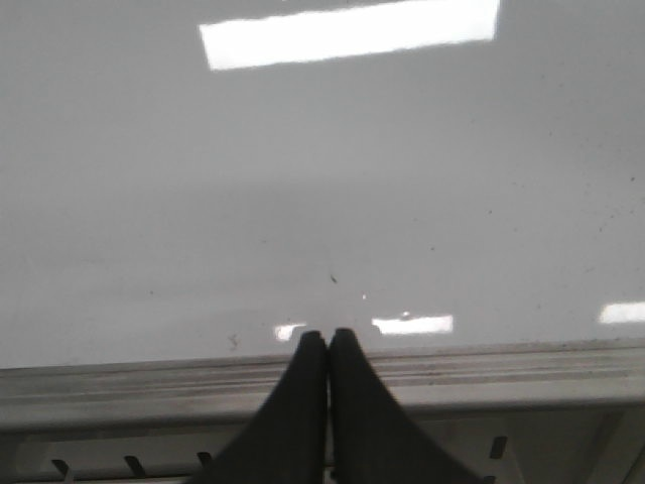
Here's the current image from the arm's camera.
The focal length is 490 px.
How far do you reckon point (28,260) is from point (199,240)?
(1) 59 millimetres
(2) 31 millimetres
(1) 59 millimetres
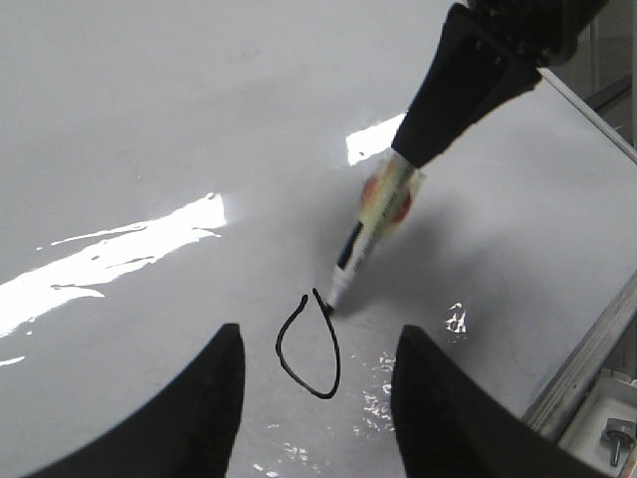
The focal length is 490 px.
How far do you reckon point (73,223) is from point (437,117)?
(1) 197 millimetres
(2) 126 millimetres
(1) 197 millimetres
